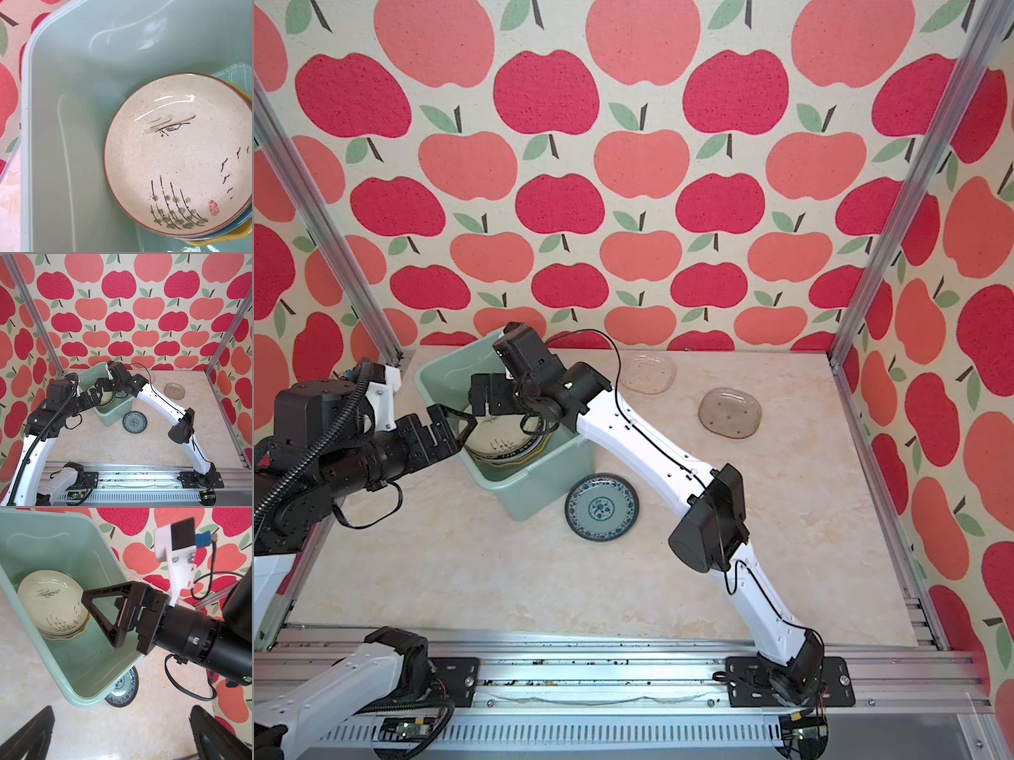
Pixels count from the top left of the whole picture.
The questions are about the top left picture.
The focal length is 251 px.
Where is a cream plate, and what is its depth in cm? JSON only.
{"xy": [185, 156], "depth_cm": 30.2}
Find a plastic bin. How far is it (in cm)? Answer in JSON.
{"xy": [46, 148], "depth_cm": 24.0}
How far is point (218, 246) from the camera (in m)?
0.295
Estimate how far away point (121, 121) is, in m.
0.340
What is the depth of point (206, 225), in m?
0.256
